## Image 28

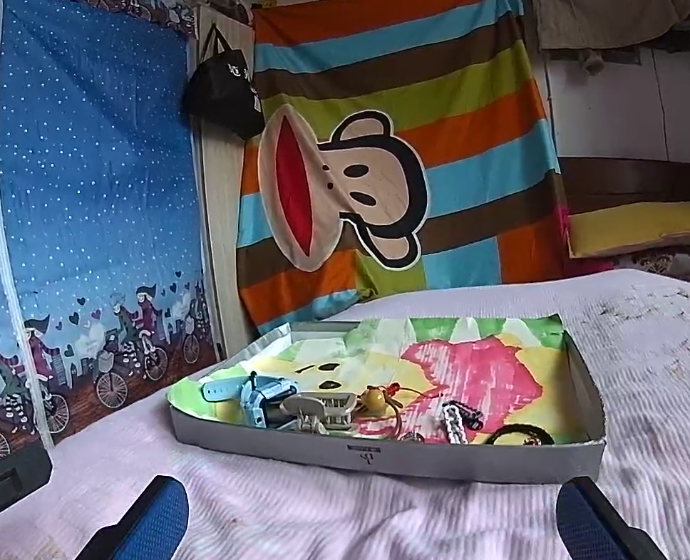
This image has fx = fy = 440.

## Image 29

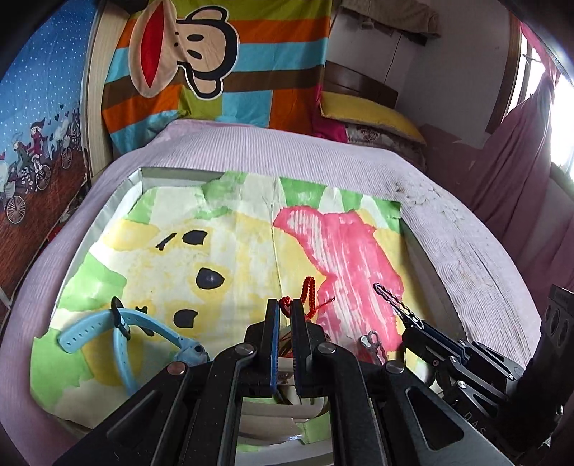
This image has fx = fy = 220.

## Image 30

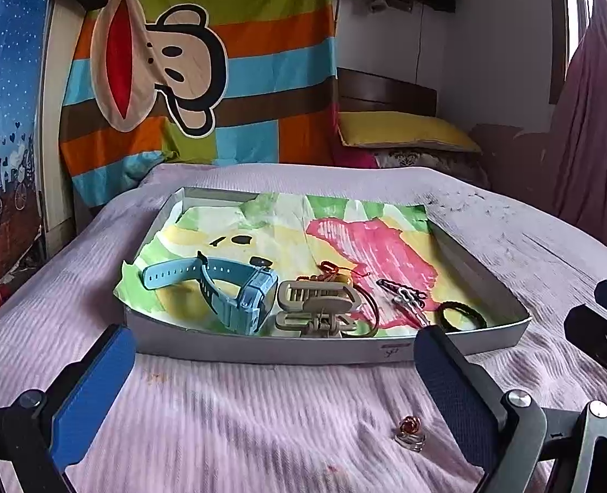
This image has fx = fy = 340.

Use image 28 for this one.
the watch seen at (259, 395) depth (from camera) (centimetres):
33.7
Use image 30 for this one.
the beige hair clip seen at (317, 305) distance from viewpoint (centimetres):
21.9
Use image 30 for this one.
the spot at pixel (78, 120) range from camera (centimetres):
107.9
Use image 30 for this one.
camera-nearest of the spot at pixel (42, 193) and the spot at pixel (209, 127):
spot at pixel (42, 193)
